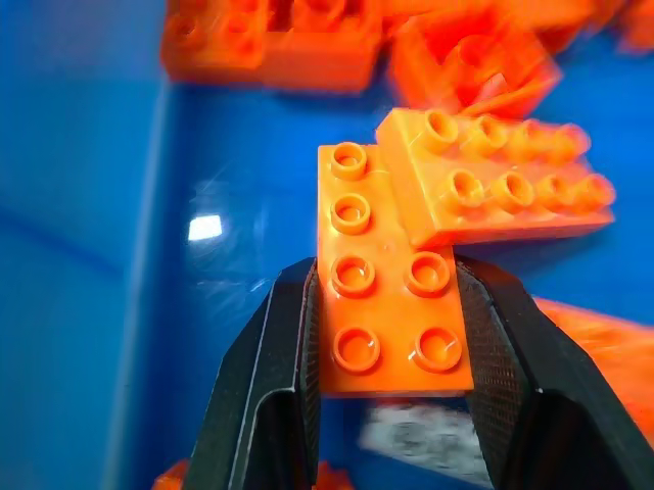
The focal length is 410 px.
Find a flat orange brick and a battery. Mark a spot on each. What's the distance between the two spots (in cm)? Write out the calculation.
Flat orange brick: pixel (383, 306), depth: about 8.9 cm
Battery: pixel (424, 430), depth: about 8.7 cm
Gap in the image plane: about 2.8 cm
Depth gap = 8.9 - 8.7 = 0.2 cm
Total distance = sqrt(gap in the image plane^2 + depth gap^2) = sqrt(2.8^2 + 0.2^2) = 2.8 cm
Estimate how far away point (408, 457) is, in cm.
8.8
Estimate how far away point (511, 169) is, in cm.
10.4
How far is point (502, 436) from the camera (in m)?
0.07
